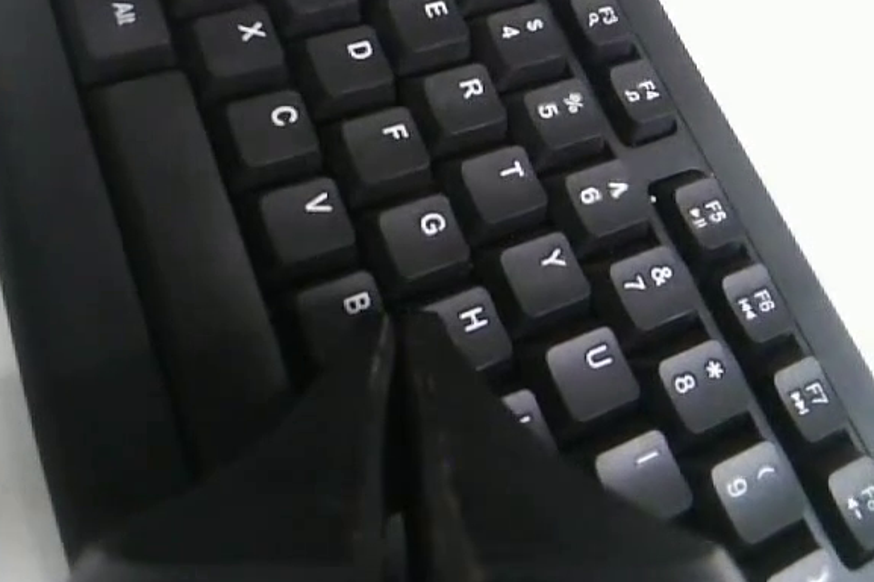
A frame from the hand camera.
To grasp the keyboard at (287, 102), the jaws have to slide left.
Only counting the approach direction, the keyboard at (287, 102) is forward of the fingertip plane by 4 cm.
